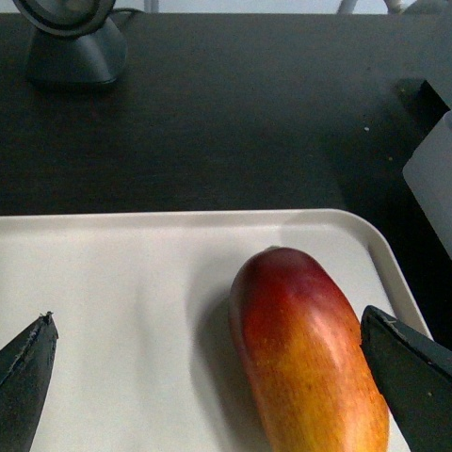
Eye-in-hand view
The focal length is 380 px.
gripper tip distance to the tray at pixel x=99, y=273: 15.0 cm
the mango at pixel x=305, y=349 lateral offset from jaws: 4.5 cm right
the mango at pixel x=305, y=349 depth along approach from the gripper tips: 3.4 cm
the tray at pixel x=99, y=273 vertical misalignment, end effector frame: 7.3 cm down
